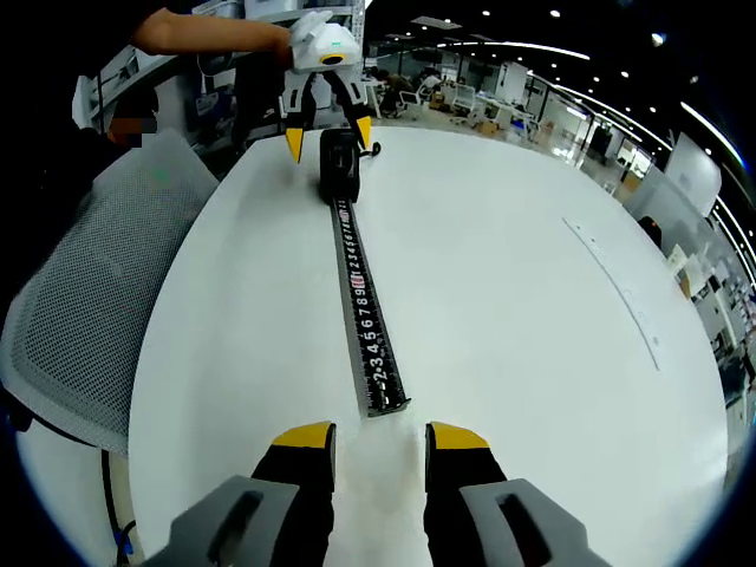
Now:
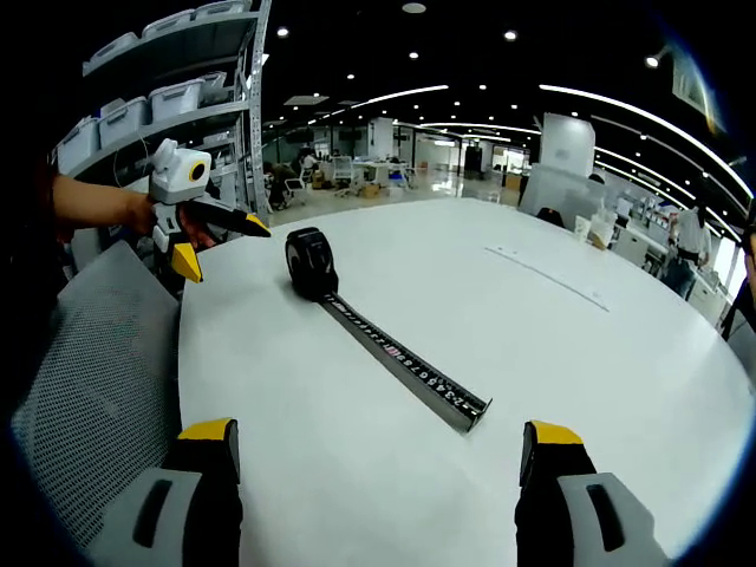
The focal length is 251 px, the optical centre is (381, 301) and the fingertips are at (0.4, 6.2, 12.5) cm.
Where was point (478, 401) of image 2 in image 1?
[400, 390]
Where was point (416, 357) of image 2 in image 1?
[375, 299]
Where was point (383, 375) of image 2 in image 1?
[333, 303]
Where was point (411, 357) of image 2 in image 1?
[371, 296]
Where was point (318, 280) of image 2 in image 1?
[339, 183]
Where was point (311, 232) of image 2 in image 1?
[351, 132]
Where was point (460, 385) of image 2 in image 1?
[395, 359]
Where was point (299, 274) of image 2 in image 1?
[325, 174]
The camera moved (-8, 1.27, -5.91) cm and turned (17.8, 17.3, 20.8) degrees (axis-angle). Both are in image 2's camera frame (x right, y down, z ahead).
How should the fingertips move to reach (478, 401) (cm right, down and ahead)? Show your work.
In image 1: (400, 390)
Lens distortion: too large to triangulate
Depth ~ 17.9 cm
Right of the camera ~ 7.8 cm
Down from the camera ~ 8.0 cm
From the fingertips = (right, down, depth) - fingertips = (7.8, 8.0, 17.9) - (0.4, 6.2, 12.5) = (7.4, 1.8, 5.4) cm
Between the fingers? no
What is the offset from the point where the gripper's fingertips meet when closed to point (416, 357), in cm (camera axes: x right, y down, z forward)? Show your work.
In image 1: (375, 299)
Lens distortion: small
Corrected for the turn = (375, 299) rotated by (-17.8, -17.3, -20.8) degrees = (310, 398)
Disparity in x = 310 - 416 = -106 px
Pixels from centre = 310 - 381 = -71 px
Depth = (focal length * move right - pixels from centre * move ahead) / disparity = (251 * (-8) - (-71) * (-5.91)) / (-106) = (-2008 - 419.61) / (-106) = -2427.61 / (-106) = 22.9 cm
Right of the camera = (x - centre x) * depth / focal length = (416 - 381) * 22.9 / 251 = 3.2 cm
Down from the camera = (y - centre y) * depth / focal length = (357 - 301) * 22.9 / 251 = 5.1 cm
From the fingertips = (right, down, depth) - fingertips = (3.2, 5.1, 22.9) - (0.4, 6.2, 12.5) = (2.8, -1.1, 10.4) cm
Between the fingers? no
